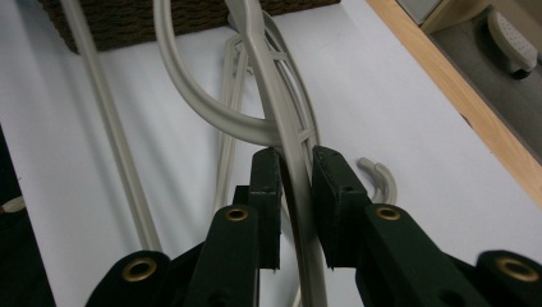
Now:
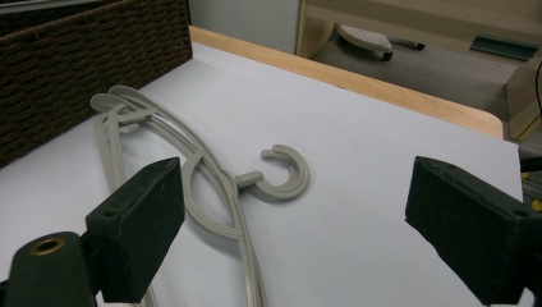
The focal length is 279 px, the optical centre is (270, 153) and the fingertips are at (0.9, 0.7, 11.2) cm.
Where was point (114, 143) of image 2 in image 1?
[239, 79]
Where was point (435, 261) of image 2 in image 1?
out of view
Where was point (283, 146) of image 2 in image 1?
[385, 169]
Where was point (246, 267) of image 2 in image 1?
[302, 262]
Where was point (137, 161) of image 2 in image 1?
[250, 106]
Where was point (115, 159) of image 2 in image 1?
[235, 97]
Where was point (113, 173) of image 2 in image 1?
[229, 107]
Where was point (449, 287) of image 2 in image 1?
out of view
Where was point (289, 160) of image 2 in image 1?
[381, 182]
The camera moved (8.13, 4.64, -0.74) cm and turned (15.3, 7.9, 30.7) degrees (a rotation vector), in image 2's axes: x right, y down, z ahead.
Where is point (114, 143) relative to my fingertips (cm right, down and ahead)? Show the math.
Match in image 1: (239, 79)
Lens distortion: small
Corrected for the turn = (239, 79) rotated by (-15.3, -7.9, -30.7) degrees = (188, 187)
Shift in x = 188 - 114 = 74 px
Pixels from centre = 188 - 270 = -82 px
Depth = (focal length * move right - pixels from centre * move ahead) / shift = (279 * 8.13 - (-82) * (-0.74)) / 74 = (2268.27 - 60.68) / 74 = 2207.59 / 74 = 29.8 cm
Right of the camera ~ -16.8 cm
Down from the camera ~ -1.0 cm
Offset = (right, down, depth) - fingertips = (-16.8, -1.0, 29.8) - (0.9, 0.7, 11.2) = (-17.7, -1.7, 18.6) cm
Between the fingers? no
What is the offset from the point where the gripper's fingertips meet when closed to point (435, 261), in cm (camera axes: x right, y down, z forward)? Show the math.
Match in image 1: out of view, so can't triangulate
Depth ~ 24.6 cm
Right of the camera ~ 14.7 cm
Down from the camera ~ 9.7 cm
Offset = (right, down, depth) - fingertips = (14.7, 9.7, 24.6) - (0.9, 0.7, 11.2) = (13.8, 9.0, 13.4) cm
Between the fingers? no
